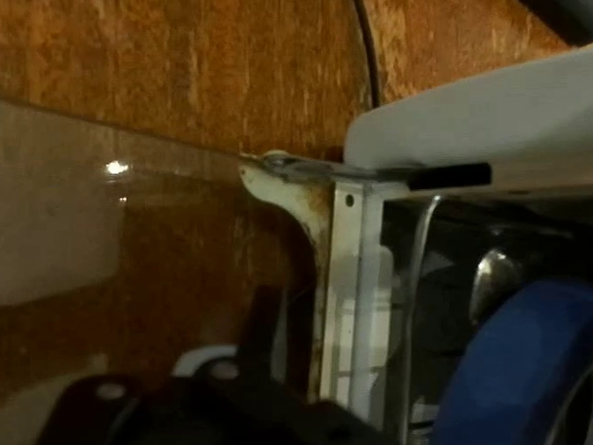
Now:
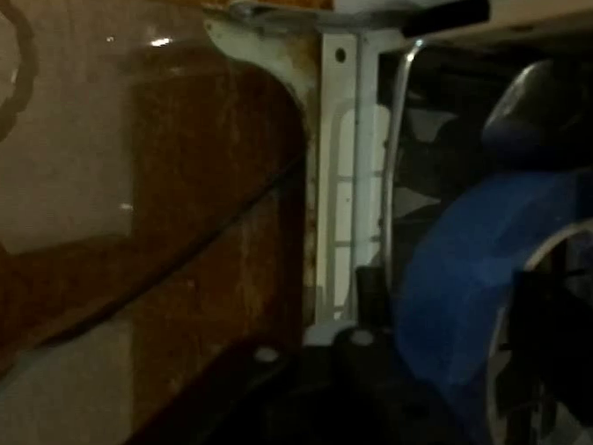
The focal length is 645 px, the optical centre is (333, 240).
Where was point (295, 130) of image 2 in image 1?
[305, 265]
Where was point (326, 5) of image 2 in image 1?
[337, 158]
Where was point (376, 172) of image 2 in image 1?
[379, 307]
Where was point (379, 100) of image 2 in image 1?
[382, 242]
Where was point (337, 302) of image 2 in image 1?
hidden
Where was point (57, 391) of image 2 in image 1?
out of view
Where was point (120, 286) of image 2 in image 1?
hidden
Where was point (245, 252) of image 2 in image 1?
hidden
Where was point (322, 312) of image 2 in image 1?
hidden
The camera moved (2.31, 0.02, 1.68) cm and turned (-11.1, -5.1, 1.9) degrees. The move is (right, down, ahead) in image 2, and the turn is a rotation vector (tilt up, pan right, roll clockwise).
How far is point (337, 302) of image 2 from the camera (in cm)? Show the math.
In image 1: hidden, so can't triangulate
Depth by eye: about 20.4 cm
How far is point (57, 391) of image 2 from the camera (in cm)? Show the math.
In image 1: out of view, so can't triangulate
Depth by eye: about 19.3 cm
